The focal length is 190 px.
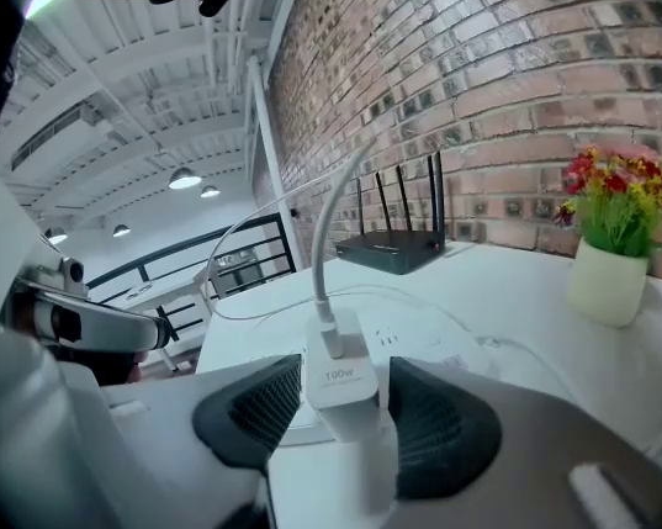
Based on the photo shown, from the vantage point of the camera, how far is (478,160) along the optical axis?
0.303 meters

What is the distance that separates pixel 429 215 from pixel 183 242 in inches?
68.51

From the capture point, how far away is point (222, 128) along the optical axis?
235.8cm

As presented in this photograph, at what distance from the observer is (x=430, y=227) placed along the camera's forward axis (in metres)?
0.487

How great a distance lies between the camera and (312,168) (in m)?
1.090

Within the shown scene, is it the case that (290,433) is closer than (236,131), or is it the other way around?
(290,433)

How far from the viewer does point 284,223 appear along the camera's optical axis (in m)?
1.537

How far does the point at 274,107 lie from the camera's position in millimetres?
1375

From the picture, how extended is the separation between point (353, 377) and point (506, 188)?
450 millimetres

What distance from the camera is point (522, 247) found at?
273 mm

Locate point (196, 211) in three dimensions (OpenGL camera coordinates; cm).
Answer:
(-329.9, 129.2, -402.8)

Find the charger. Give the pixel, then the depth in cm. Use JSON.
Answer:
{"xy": [333, 349], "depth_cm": 7.6}

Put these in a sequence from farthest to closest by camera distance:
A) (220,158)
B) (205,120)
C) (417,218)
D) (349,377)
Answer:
(220,158)
(205,120)
(417,218)
(349,377)

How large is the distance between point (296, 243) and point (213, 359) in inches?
55.47

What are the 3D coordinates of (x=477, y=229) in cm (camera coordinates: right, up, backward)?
(34.4, 8.4, -36.1)

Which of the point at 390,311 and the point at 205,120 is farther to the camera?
the point at 205,120

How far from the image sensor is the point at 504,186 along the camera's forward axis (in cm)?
27.2

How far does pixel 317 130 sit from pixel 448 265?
961 mm
